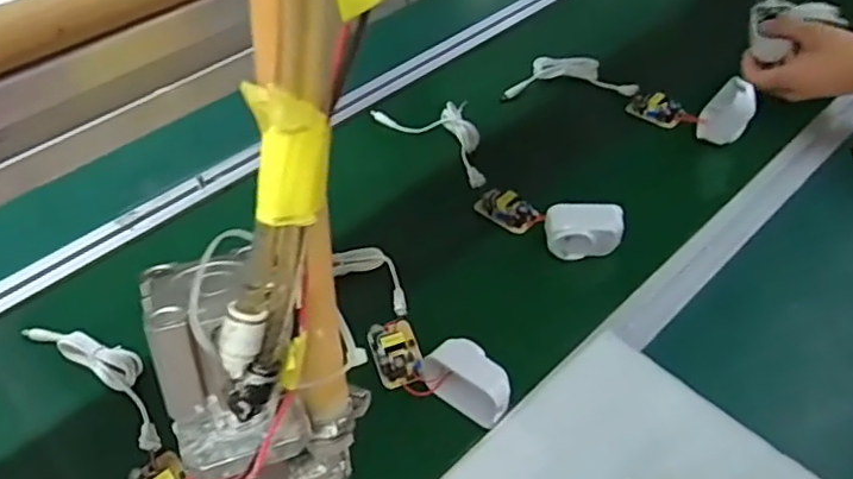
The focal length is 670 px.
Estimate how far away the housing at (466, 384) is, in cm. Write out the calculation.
Edges: (433, 350), (505, 415)
Actual span ≈ 7.5 cm
Apparent span = sqrt((505 - 433)^2 + (415 - 350)^2) = 97 px
Distance from the camera = focal length * actual span / apparent span = 670 * 7.5 / 97 = 51.8 cm
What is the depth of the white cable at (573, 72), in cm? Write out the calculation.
Edges: (504, 91), (639, 87)
Actual span ≈ 17.0 cm
Apparent span = sqrt((639 - 504)^2 + (91 - 87)^2) = 135 px
Distance from the camera = focal length * actual span / apparent span = 670 * 17.0 / 135 = 84.4 cm
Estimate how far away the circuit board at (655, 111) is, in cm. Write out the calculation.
Edges: (631, 98), (686, 123)
Actual span ≈ 7.1 cm
Apparent span = sqrt((686 - 631)^2 + (123 - 98)^2) = 60 px
Distance from the camera = focal length * actual span / apparent span = 670 * 7.1 / 60 = 79.3 cm
